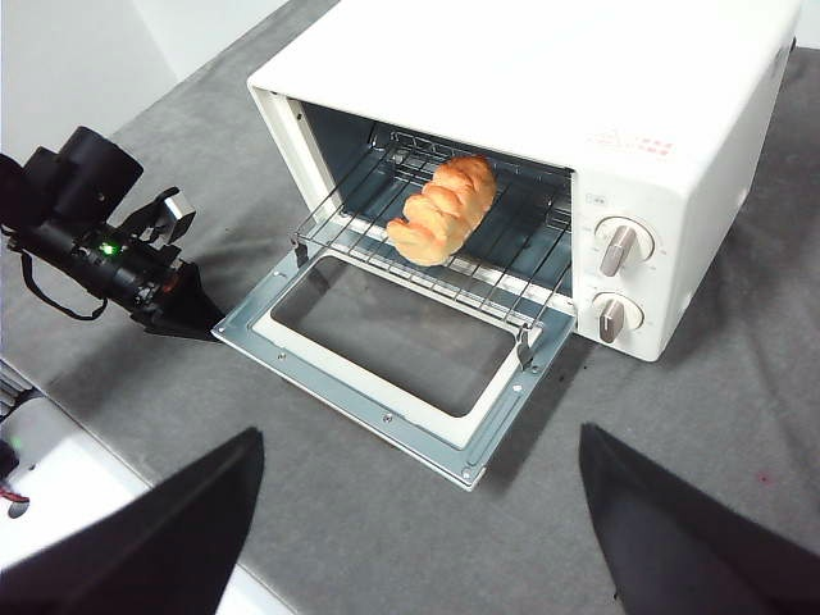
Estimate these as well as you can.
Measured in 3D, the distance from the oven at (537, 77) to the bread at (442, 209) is 5 inches.
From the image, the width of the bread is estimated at 2 inches.
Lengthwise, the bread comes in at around 4 inches.
